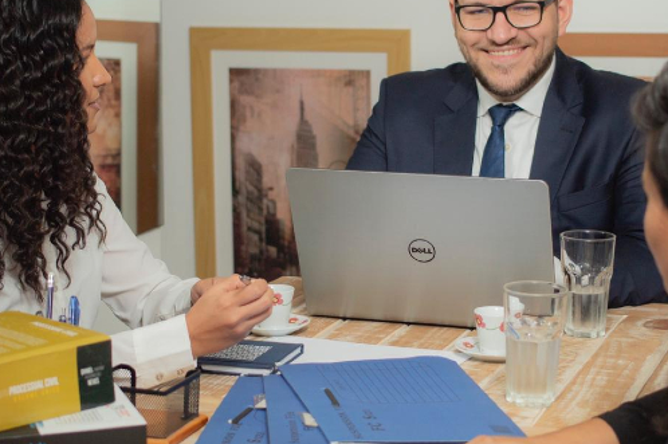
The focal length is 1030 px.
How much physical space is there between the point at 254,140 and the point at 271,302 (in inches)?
62.3

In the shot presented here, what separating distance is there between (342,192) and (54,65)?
513mm

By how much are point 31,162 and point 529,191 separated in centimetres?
80

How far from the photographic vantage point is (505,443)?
3.83 ft

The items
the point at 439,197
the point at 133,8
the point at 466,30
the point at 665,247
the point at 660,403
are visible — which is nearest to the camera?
the point at 665,247

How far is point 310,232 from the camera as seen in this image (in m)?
1.79

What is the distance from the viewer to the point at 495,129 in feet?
7.89

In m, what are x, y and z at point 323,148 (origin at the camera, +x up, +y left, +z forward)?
(0.22, 0.03, 3.09)

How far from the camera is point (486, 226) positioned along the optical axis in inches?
65.4

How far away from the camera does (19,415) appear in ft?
3.63

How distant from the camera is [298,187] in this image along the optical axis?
1767mm

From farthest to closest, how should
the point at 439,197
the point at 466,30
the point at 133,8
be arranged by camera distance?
1. the point at 133,8
2. the point at 466,30
3. the point at 439,197

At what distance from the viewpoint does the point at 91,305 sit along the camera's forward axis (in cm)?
192

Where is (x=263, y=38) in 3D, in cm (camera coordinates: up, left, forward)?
(54, 21, 306)

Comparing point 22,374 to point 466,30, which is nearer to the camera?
point 22,374

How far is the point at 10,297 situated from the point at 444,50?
5.36 ft

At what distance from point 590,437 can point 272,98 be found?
2.06 m

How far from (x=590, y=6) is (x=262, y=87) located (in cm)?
98

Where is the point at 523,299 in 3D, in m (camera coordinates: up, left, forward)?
(-0.11, -0.26, 1.40)

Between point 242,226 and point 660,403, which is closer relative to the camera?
point 660,403

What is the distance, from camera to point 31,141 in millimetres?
1665

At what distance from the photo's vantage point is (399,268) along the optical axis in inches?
69.1

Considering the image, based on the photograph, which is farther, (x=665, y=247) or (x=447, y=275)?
(x=447, y=275)
